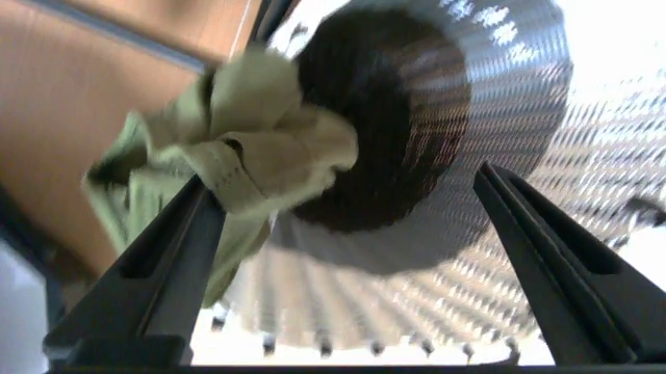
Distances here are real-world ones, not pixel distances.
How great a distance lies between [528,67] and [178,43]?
0.553m

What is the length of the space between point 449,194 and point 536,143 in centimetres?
14.8

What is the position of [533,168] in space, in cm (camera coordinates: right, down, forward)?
(27.6, -2.8, 45.8)

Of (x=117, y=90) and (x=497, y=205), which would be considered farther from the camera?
(x=117, y=90)

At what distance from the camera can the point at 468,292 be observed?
0.337m

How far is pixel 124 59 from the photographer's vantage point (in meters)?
0.521

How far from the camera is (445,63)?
0.629 m

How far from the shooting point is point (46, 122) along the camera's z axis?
1.650 feet

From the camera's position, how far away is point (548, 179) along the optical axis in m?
0.425

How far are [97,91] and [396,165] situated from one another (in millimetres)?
561

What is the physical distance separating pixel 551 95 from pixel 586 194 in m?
0.186

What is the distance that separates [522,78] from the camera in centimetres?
52.1

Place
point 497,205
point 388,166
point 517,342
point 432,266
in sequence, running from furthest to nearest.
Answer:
point 388,166, point 432,266, point 517,342, point 497,205

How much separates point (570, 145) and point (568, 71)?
11.4 centimetres

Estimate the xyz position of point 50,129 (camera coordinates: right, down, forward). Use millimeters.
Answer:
(-427, -92, 506)

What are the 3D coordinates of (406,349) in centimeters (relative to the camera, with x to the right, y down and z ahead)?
(5.3, 11.4, 23.9)

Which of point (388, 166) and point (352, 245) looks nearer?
point (352, 245)

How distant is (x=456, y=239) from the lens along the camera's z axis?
454 millimetres

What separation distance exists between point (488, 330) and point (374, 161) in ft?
1.657

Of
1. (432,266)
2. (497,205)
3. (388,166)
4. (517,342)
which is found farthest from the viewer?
(388,166)

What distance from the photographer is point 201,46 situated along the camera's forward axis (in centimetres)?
55.9

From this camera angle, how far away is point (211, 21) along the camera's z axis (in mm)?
556

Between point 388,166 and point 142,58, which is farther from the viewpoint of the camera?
point 388,166
